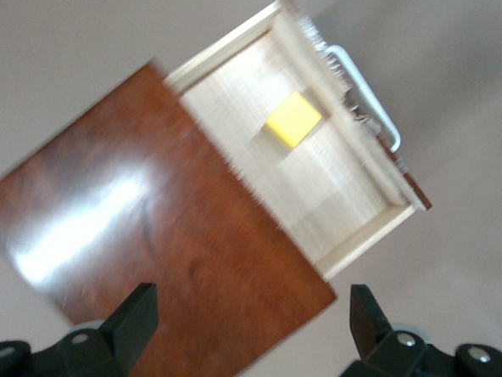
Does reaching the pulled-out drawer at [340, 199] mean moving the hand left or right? right
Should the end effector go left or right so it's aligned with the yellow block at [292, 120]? right
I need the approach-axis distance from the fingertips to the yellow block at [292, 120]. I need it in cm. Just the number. 35.6
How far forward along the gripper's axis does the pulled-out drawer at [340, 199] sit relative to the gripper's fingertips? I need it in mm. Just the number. 431
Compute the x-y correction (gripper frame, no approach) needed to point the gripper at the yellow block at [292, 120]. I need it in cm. 3.9 right / 11.9 up
